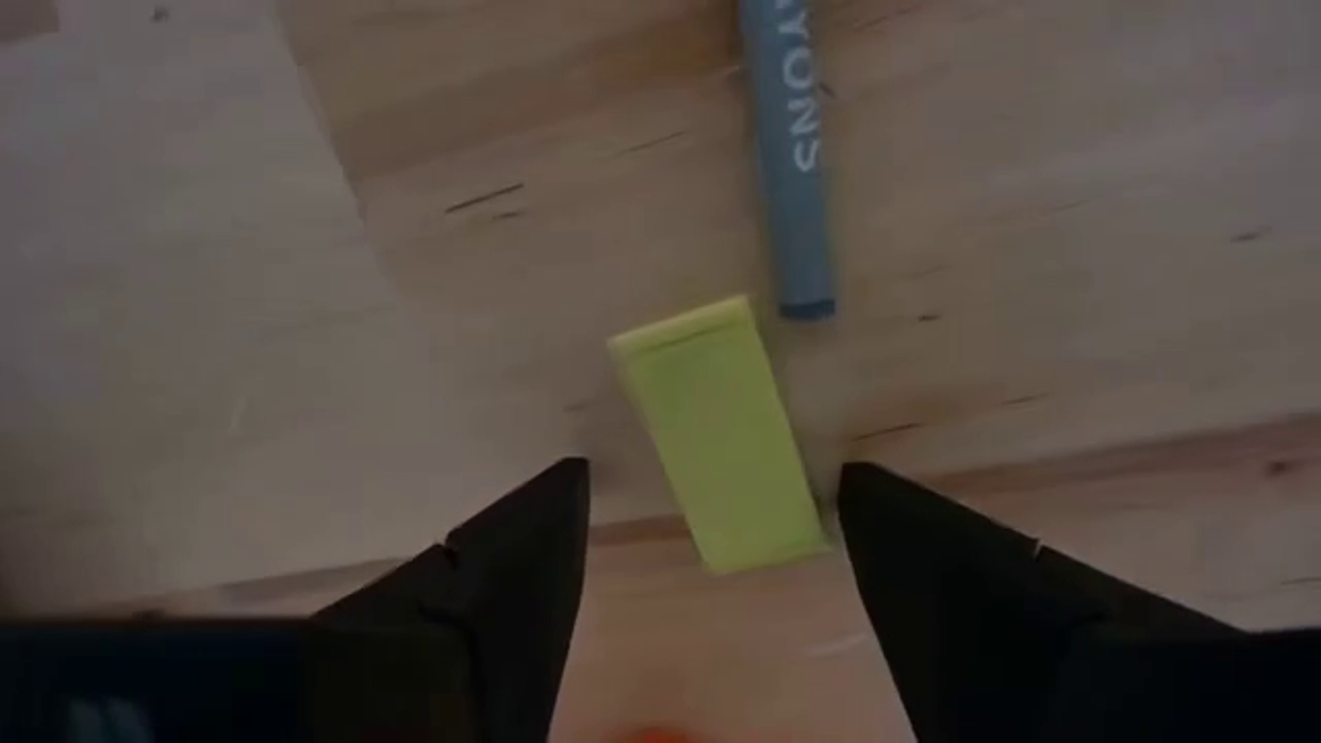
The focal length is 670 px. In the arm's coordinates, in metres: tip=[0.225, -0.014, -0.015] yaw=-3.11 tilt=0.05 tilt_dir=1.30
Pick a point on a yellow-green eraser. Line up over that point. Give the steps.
Yellow-green eraser: pixel (719, 430)
Where the gripper would land: (726, 494)
Error right in the image: about -0.002 m
Error up in the image: about 0.014 m
Image right, in the arm's axes = (cos(yaw), sin(yaw)) = (cos(-3.11), sin(-3.11)) = (-1.000, -0.032)
Image up, in the arm's axes = (-sin(yaw), cos(yaw)) = (0.032, -1.000)
Move = error right * image right + error up * image up = -0.002 * (-1.000, -0.032) + 0.014 * (0.032, -1.000) = (0.002, -0.014) m
Target = tip + move = (0.225, -0.014) + (0.002, -0.014) = (0.227, -0.028) m
Length of the move = sqrt(0.002^2 + (-0.014)^2) = 0.014 m
Lined up already (within 0.02 m)? 0.014 < 0.02, so yes
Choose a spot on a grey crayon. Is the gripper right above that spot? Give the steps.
Grey crayon: pixel (791, 153)
Where the gripper would land: (726, 494)
Error right in the image: about 0.007 m
Error up in the image: about 0.054 m
Image right, in the arm's axes = (cos(yaw), sin(yaw)) = (cos(-3.11), sin(-3.11)) = (-1.000, -0.032)
Image up, in the arm's axes = (-sin(yaw), cos(yaw)) = (0.032, -1.000)
Move = error right * image right + error up * image up = 0.007 * (-1.000, -0.032) + 0.054 * (0.032, -1.000) = (-0.005, -0.054) m
Target = tip + move = (0.225, -0.014) + (-0.005, -0.054) = (0.220, -0.068) m
Length of the move = sqrt((-0.005)^2 + (-0.054)^2) = 0.054 m
Lined up (within 0.02 m)? 0.054 >= 0.02, so no
